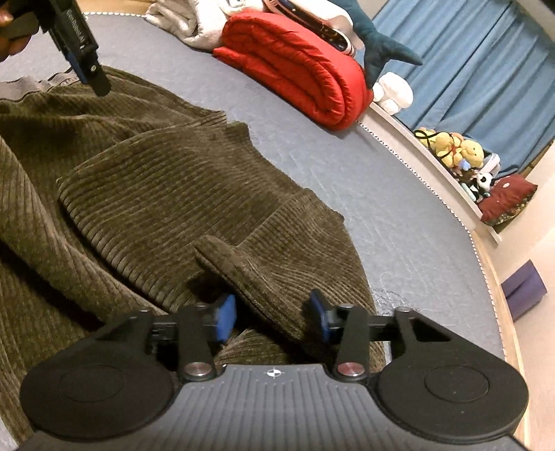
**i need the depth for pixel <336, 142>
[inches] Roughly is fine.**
30 in

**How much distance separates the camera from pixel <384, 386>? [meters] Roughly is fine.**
0.05 m

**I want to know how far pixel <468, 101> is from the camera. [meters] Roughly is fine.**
1.32 m

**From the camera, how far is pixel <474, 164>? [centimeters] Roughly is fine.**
113 cm

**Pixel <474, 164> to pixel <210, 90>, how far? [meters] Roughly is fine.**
1.42 m

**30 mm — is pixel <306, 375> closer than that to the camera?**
no

